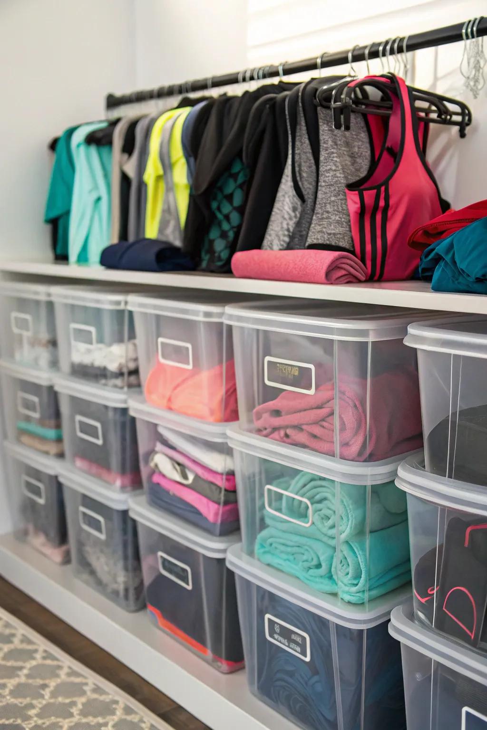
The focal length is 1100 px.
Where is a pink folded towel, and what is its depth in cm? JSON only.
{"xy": [353, 420], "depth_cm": 156.7}
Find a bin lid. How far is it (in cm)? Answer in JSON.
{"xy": [324, 319], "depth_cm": 156.3}
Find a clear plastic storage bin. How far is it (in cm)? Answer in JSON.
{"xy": [327, 377], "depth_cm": 159.6}
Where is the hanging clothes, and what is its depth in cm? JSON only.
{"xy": [393, 196], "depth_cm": 172.9}
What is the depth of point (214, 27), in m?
2.288
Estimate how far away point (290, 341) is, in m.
1.647
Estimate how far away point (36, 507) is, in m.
2.338
